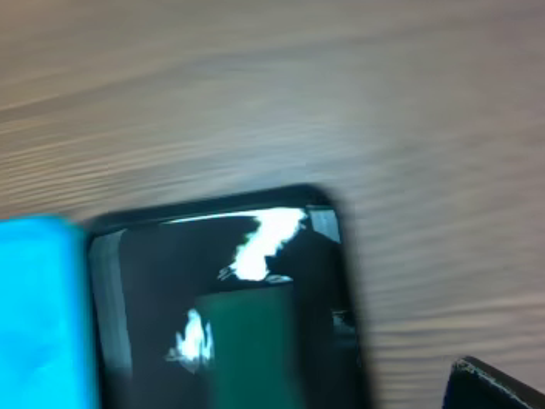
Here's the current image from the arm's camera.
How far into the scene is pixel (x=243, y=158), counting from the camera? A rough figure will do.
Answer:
around 38 centimeters
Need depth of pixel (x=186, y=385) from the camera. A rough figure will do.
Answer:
around 36 centimeters
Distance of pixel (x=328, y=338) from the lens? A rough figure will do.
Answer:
around 36 centimeters
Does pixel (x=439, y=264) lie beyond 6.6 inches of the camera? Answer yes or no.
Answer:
yes
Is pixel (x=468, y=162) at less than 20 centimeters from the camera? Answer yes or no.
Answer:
no
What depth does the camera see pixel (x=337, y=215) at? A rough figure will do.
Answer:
around 37 centimeters
